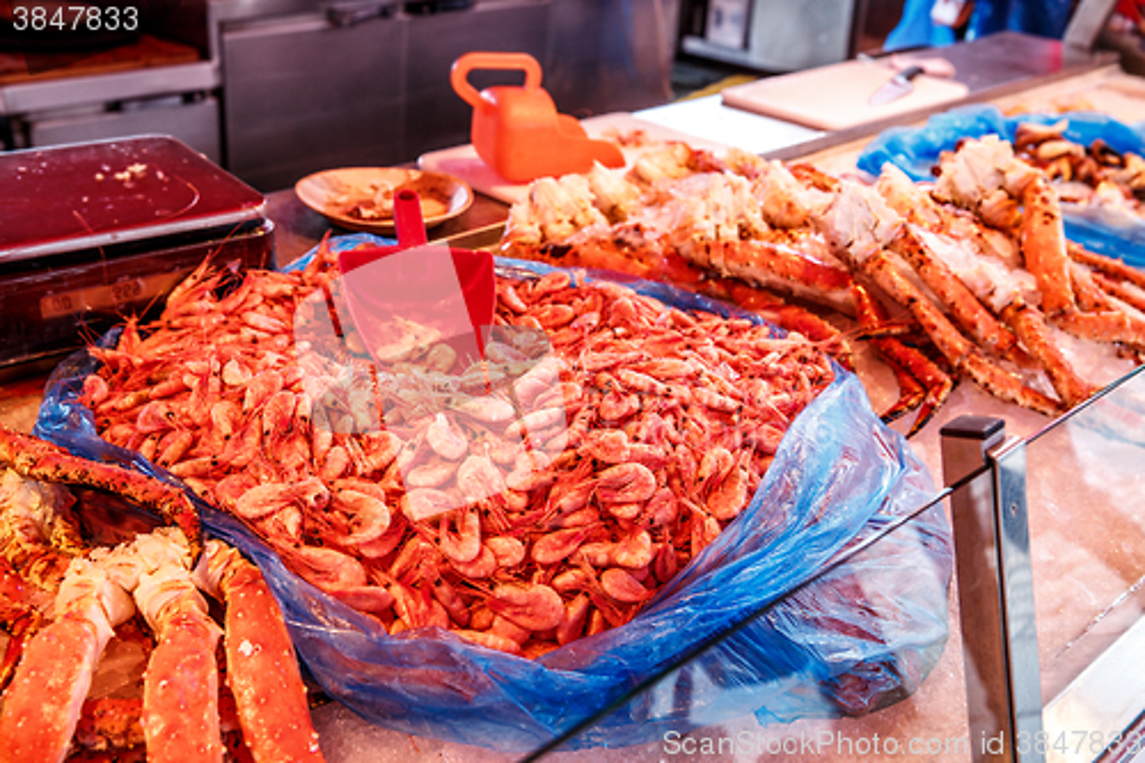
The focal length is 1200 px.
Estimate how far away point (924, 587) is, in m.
0.940
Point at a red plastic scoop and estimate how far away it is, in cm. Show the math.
Pixel: (417, 289)
Endpoints: (340, 260), (491, 317)
Size in pixels = sqrt((491 - 340)**2 + (317 - 260)**2) = 161 px
Actual size ~ 14.7 cm
Depth = focal length * actual size / size in pixels = 1200 * 14.7 / 161 = 109.6 cm
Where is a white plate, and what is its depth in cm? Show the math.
Pixel: (374, 193)
Endpoints: (296, 193), (472, 198)
Size in pixels = sqrt((472 - 296)**2 + (198 - 193)**2) = 176 px
Actual size ~ 20.9 cm
Depth = focal length * actual size / size in pixels = 1200 * 20.9 / 176 = 142.5 cm
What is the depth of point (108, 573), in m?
0.890
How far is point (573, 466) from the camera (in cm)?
96.4
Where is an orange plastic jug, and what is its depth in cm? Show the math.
Pixel: (525, 124)
Endpoints: (454, 67), (587, 170)
Size in pixels = sqrt((587 - 454)**2 + (170 - 67)**2) = 168 px
Actual size ~ 21.1 cm
Depth = focal length * actual size / size in pixels = 1200 * 21.1 / 168 = 150.7 cm
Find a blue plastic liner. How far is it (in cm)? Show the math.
Pixel: (704, 601)
Endpoints: (44, 436), (944, 587)
Size in pixels = sqrt((944 - 44)**2 + (587 - 436)**2) = 913 px
Actual size ~ 68.4 cm
Depth = focal length * actual size / size in pixels = 1200 * 68.4 / 913 = 89.9 cm
